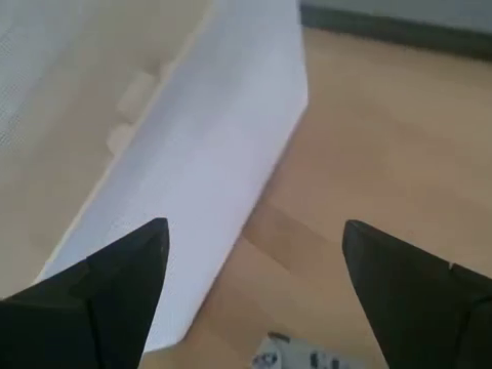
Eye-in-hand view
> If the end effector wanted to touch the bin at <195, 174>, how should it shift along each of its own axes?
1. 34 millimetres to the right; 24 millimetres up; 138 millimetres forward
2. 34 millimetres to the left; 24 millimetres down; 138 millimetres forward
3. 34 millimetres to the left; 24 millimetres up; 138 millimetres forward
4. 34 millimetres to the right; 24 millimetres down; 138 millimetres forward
2
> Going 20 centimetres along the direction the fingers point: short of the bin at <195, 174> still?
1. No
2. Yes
1
